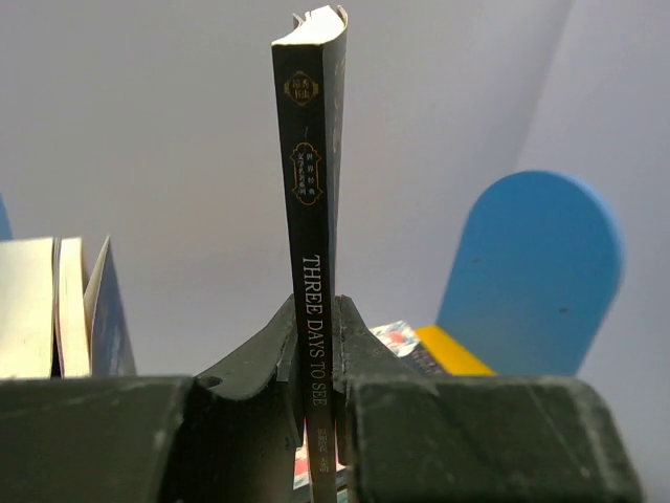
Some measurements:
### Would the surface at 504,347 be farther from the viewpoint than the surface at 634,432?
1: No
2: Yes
1

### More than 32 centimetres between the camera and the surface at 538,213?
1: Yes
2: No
1

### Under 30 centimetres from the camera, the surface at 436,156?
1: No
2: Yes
1

